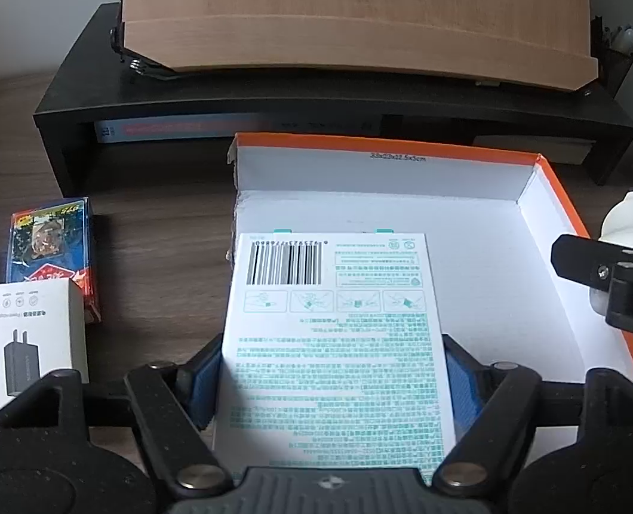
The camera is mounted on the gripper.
- Please report the distance between the lens and pixel x=17, y=298. (in metres) Round it. Tell me briefly.
- The camera sees pixel x=17, y=298 at a depth of 0.19 meters.
- how far away is pixel x=428, y=511 from the camera in this shot
(in metres) Round it. Tell me briefly.
- The distance from the camera to pixel x=428, y=511 is 0.05 meters.
- How far off is pixel x=612, y=357 from whoever took this picture in metres? Round it. Tell me briefly.
- Pixel x=612, y=357 lies at roughly 0.22 meters from the camera.
